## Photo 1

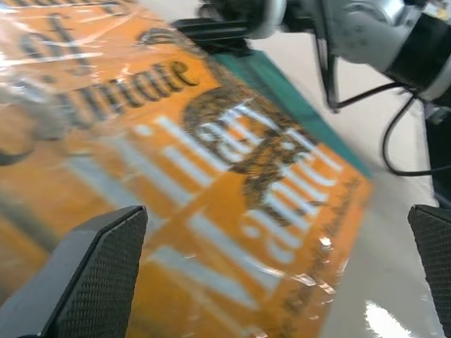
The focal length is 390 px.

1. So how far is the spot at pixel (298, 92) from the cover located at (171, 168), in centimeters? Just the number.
21.9
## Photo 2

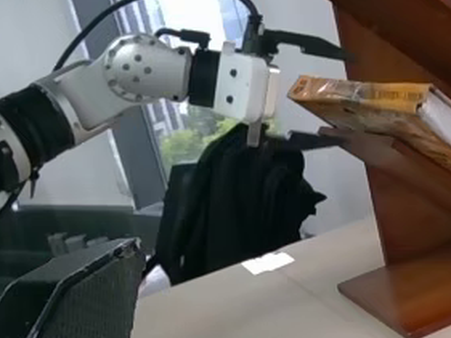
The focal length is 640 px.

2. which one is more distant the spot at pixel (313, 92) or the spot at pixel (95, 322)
spot at pixel (313, 92)
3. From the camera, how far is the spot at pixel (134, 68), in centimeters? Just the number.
51.4
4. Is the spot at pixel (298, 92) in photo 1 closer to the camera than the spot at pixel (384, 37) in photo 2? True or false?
True
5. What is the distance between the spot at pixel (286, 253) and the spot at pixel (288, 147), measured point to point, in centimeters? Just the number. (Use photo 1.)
7.7
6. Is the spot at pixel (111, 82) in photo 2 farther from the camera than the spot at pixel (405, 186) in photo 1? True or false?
True
